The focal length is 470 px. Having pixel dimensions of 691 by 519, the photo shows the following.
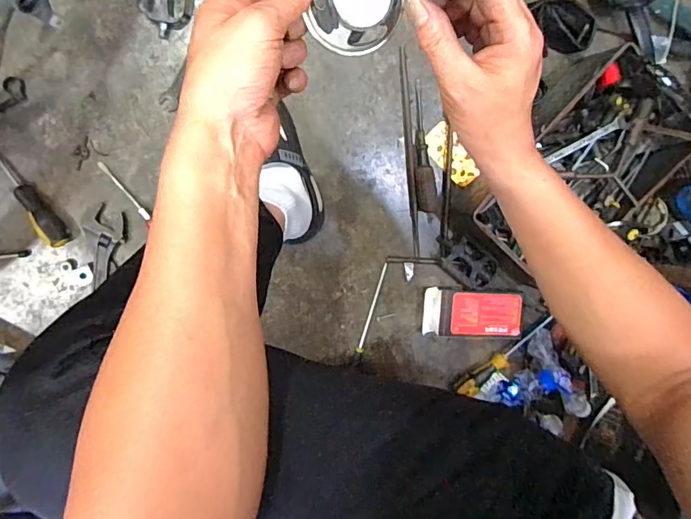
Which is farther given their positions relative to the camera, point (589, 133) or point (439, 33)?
point (589, 133)

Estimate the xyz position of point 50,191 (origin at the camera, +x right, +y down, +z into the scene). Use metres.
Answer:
(-0.448, -0.106, 0.719)

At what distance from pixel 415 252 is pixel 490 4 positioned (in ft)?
1.807

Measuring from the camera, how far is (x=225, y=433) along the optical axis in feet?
0.834

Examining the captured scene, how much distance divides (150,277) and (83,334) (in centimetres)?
7.8

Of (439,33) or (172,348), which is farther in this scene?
(439,33)

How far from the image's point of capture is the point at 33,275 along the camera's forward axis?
737 millimetres

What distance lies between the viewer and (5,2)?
0.521 metres

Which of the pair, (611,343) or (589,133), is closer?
(611,343)

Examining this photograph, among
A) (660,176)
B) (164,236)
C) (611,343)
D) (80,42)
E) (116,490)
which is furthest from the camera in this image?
(660,176)

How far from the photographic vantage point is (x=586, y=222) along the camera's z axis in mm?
341

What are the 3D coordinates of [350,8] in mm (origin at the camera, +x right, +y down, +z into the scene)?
(4, -164, 290)

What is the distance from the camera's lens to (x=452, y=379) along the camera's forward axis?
0.864 m

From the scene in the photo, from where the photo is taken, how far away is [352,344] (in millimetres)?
821

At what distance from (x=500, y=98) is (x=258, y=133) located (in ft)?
0.515

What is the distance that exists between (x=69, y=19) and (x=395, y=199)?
1.858 feet

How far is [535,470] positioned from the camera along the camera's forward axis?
15.79 inches

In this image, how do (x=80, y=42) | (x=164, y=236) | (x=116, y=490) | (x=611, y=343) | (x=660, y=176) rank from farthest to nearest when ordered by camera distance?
1. (x=660, y=176)
2. (x=80, y=42)
3. (x=611, y=343)
4. (x=164, y=236)
5. (x=116, y=490)

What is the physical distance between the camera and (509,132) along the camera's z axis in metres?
0.311

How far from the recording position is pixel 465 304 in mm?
810

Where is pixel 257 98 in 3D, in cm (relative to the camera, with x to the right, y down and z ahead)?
(-5.2, -9.7, 27.4)

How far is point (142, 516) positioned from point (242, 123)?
0.670ft

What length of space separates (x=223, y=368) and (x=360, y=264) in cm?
55.4
